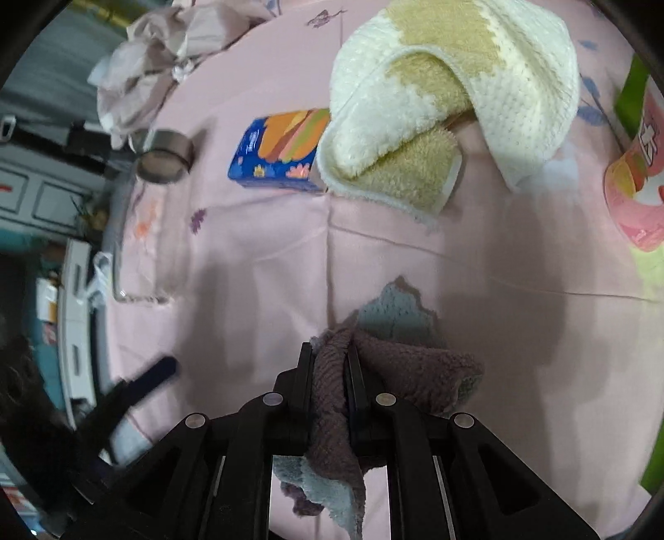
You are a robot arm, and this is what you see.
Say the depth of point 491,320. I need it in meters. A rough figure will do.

0.09 metres

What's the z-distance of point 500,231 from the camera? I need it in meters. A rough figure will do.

0.10 metres

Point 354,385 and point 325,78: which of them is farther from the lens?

Point 325,78

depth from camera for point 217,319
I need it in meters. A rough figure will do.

0.16 metres

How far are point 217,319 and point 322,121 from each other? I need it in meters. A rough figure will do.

0.14 metres

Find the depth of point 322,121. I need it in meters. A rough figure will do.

0.11 metres

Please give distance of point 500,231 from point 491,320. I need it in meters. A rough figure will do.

0.04 metres

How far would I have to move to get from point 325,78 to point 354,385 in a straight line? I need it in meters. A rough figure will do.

0.21 metres

